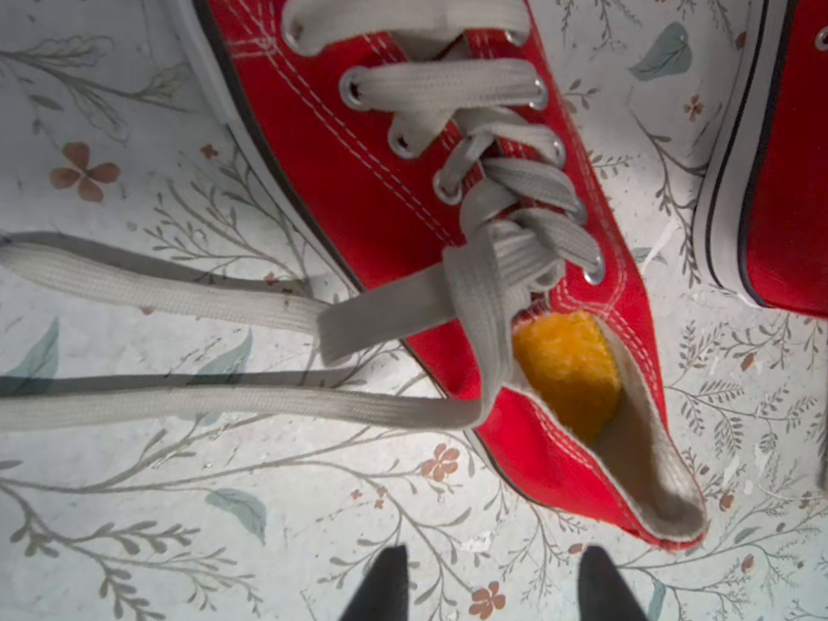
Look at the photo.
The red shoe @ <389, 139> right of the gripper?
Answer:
nope
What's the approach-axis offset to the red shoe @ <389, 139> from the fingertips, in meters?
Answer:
0.062 m
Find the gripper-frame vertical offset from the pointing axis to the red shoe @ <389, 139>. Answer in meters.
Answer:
0.061 m up
